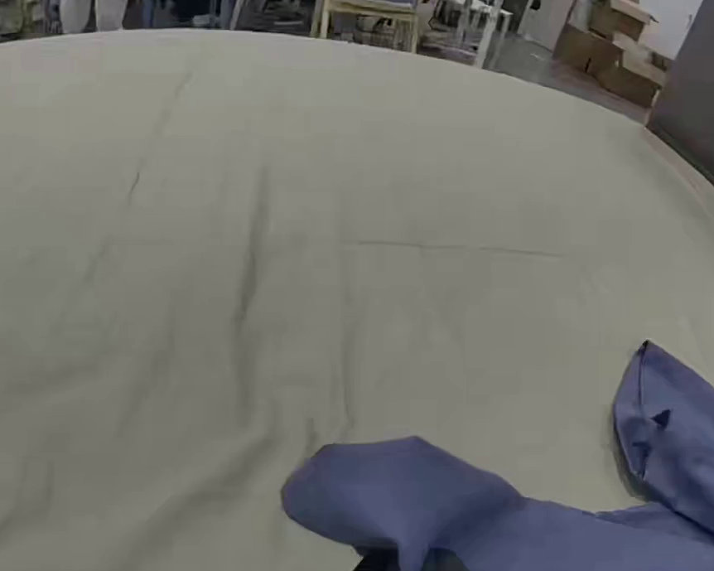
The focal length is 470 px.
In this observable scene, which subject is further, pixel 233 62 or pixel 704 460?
pixel 233 62

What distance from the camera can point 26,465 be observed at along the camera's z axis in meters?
0.213

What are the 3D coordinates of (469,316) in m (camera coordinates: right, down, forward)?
(0.088, 0.024, 0.361)

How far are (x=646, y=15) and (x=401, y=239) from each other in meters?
6.374

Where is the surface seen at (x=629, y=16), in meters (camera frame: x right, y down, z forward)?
(3.159, -3.441, 4.588)

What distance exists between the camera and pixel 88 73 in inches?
26.66

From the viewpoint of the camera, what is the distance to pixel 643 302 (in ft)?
1.404

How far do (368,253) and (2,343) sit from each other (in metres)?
0.293

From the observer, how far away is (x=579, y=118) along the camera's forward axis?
3.074ft

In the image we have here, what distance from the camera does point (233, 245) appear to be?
379mm

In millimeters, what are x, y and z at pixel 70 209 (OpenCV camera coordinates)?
(-263, -77, 386)

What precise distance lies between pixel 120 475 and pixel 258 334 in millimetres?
129

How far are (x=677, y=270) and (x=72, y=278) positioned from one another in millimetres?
641

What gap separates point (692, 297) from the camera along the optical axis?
0.464 m

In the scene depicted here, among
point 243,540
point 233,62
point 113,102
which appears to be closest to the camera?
point 243,540

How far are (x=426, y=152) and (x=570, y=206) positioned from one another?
196 mm

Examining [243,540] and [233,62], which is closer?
[243,540]

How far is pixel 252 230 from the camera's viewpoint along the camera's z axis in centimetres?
39.8

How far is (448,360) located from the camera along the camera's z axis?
322 millimetres

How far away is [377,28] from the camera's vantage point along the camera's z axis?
299.0cm

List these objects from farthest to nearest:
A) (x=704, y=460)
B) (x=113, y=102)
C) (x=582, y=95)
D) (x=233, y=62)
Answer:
(x=582, y=95) > (x=233, y=62) > (x=113, y=102) > (x=704, y=460)

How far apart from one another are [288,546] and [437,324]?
0.196 metres

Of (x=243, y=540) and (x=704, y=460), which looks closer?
(x=243, y=540)
